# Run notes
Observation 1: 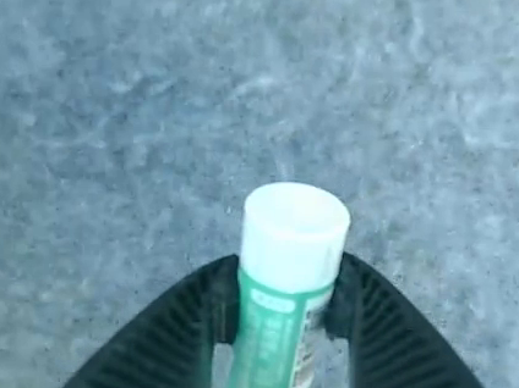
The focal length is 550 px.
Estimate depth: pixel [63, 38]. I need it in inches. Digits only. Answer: 5.8
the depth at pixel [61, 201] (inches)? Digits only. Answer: 6.7
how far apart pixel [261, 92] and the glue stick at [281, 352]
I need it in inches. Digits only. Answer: 2.7
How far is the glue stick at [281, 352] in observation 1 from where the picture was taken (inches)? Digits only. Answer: 4.7
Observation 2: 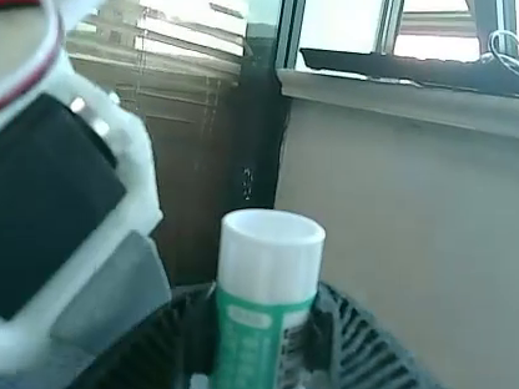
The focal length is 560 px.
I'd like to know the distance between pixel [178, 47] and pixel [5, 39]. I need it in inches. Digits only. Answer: 22.9
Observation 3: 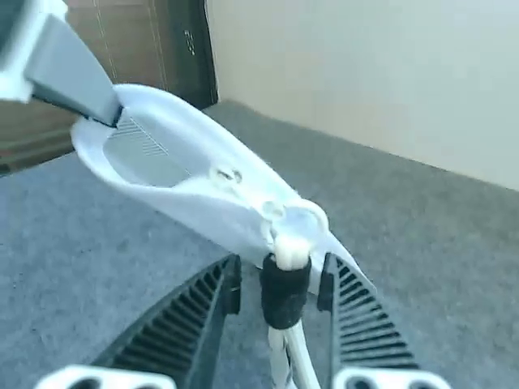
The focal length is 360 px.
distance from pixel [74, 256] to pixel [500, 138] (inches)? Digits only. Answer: 18.5
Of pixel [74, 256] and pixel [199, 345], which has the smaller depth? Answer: pixel [199, 345]
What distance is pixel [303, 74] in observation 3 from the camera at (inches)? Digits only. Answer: 22.3
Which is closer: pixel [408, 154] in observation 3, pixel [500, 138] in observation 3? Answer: pixel [500, 138] in observation 3
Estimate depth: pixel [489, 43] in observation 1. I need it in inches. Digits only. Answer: 5.4
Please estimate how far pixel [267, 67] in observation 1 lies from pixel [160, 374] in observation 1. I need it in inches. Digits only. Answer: 3.3
